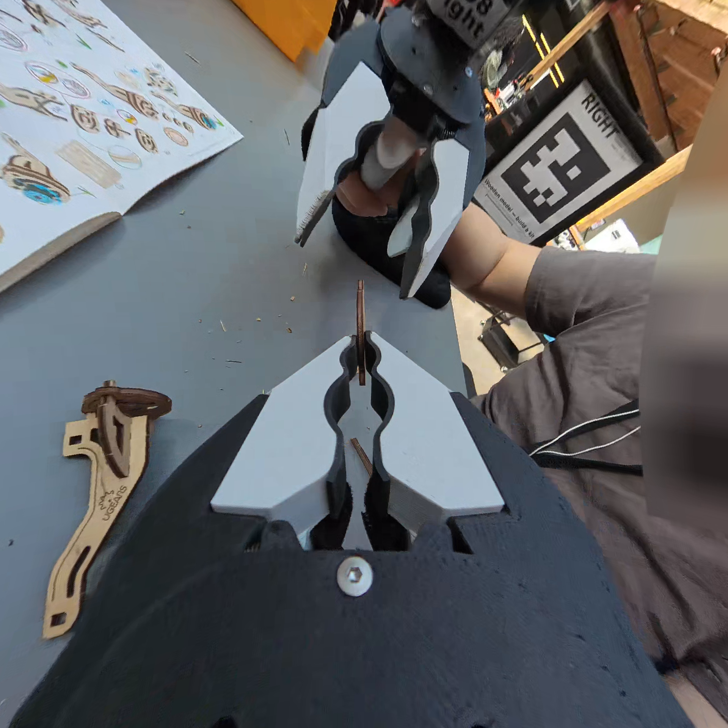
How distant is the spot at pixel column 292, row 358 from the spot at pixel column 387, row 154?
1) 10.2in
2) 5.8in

2

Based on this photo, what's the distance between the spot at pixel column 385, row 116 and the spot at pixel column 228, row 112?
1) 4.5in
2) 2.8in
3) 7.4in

3

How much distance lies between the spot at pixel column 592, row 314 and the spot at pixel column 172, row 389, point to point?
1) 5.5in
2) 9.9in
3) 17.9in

3

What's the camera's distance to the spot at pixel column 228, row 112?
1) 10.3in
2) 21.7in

1

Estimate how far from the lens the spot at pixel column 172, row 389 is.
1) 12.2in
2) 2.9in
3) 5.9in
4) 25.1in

3

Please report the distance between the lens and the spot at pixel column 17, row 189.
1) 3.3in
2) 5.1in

2

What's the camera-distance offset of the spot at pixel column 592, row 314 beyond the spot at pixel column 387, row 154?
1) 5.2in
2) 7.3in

2

